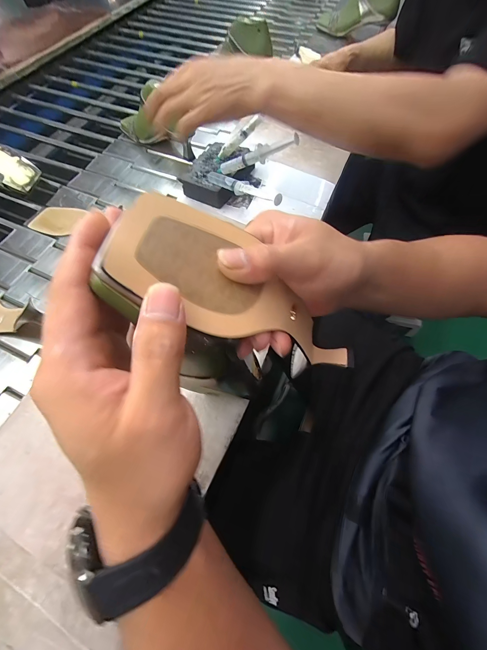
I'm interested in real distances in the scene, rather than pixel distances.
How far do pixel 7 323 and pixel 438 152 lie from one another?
673mm

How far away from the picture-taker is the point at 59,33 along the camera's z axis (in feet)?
3.008

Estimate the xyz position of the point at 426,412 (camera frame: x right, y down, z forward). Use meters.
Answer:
(0.232, 0.111, 0.345)

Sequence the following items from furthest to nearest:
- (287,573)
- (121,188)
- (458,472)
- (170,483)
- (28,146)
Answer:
(28,146), (121,188), (287,573), (458,472), (170,483)

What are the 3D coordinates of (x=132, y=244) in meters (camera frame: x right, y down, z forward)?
(-0.057, -0.041, 0.136)

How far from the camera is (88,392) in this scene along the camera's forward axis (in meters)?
0.115

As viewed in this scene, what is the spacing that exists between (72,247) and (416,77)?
1.394ft

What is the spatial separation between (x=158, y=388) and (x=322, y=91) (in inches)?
15.94

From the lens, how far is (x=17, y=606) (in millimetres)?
242

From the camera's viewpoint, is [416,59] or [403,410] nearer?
[403,410]

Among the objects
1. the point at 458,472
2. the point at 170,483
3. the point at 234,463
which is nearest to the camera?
the point at 170,483

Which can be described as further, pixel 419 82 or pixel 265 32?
pixel 265 32

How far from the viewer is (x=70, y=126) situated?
2.260 feet

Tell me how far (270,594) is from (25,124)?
44.88 inches

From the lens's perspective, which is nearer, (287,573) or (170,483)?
(170,483)

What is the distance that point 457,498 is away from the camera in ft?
0.793

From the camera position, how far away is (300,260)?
0.565 ft

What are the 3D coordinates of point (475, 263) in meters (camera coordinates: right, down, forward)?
(0.255, -0.068, 0.298)

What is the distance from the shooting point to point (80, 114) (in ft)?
2.340

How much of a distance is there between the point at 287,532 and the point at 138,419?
16.63 inches

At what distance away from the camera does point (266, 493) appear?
1.476ft

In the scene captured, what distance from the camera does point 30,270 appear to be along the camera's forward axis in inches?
18.92

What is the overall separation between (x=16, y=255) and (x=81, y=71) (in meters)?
0.752
